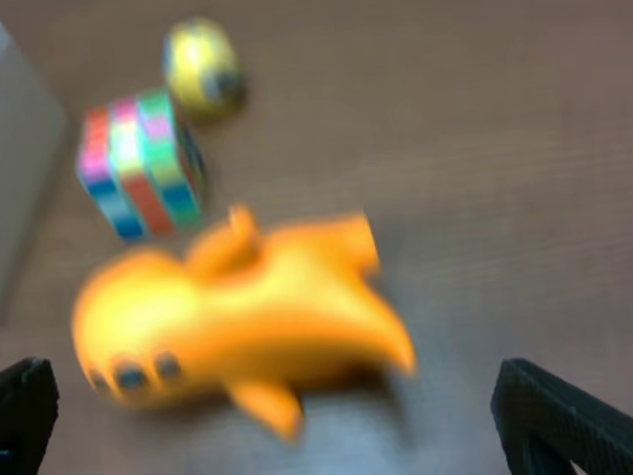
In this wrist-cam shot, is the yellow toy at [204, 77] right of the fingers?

No

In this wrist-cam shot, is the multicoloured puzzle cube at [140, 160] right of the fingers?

No

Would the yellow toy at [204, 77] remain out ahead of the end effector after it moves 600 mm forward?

No

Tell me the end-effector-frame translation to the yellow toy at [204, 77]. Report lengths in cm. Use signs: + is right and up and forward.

-4.6, 2.6, 25.9

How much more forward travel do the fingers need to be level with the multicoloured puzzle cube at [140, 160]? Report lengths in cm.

17.1

